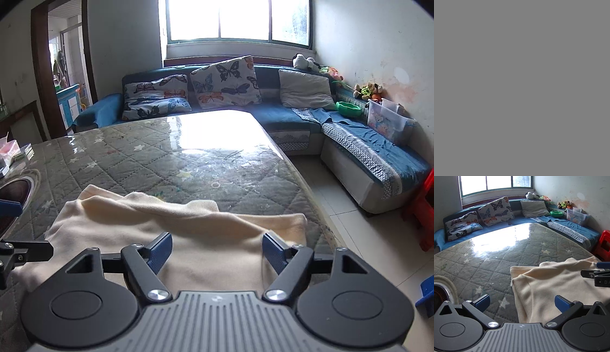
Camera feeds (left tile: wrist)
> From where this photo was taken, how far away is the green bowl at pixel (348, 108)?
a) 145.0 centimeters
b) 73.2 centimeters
a
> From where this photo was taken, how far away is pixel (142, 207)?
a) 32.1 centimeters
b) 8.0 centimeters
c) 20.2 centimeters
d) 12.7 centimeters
c
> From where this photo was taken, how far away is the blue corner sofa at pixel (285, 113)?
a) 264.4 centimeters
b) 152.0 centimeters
b
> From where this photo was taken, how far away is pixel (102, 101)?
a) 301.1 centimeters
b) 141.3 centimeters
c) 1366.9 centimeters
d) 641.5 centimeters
b
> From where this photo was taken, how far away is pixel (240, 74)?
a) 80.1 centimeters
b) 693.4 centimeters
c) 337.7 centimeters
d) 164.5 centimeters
d
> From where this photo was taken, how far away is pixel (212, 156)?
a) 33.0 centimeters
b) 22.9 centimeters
a
